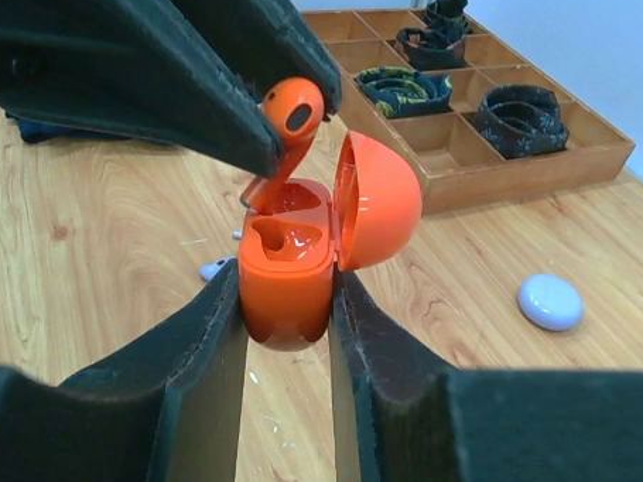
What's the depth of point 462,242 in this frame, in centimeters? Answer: 49.6cm
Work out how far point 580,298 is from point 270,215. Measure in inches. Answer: 15.1in
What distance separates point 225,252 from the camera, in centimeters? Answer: 44.5cm
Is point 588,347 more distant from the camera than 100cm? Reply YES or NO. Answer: NO
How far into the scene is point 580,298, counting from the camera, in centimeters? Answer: 44.0cm
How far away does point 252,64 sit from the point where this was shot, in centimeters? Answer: 12.5cm
